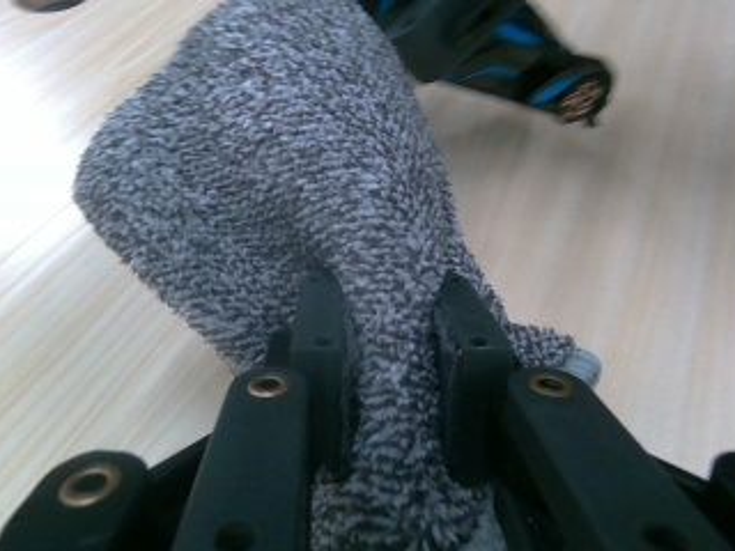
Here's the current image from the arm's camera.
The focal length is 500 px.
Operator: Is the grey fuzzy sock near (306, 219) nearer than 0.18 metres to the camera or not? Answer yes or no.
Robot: yes
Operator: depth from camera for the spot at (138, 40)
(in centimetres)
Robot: Approximately 29.0 centimetres.
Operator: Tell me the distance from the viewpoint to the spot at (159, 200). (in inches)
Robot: I'd say 3.7 inches.
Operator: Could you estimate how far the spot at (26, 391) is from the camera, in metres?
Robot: It's about 0.170 metres away.
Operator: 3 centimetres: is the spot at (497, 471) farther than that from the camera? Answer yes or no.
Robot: yes
